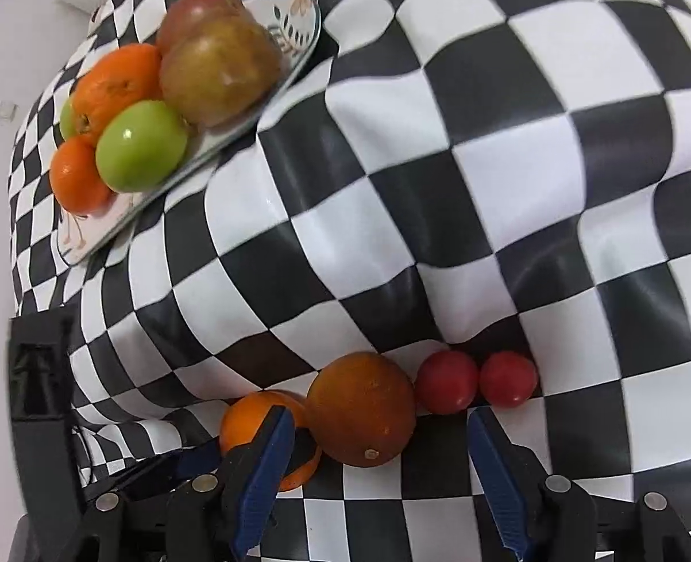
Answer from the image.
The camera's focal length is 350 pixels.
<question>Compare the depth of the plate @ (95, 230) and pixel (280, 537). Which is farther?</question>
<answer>The more distant is the plate @ (95, 230).</answer>
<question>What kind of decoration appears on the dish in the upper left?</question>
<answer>A leafy plant-like design</answer>
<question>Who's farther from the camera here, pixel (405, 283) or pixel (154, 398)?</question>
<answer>I think pixel (154, 398).</answer>
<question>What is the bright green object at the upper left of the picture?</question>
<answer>It is a round green fruit that resembles an apple.</answer>
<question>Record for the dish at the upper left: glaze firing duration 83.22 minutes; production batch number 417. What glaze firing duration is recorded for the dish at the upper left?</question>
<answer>83.22 minutes</answer>
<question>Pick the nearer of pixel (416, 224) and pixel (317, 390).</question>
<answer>That's pixel (416, 224).</answer>
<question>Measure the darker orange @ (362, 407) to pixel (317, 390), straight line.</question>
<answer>approx 23 mm</answer>
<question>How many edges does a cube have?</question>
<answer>Twelve edges</answer>
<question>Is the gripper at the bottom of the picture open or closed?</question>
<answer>Open</answer>
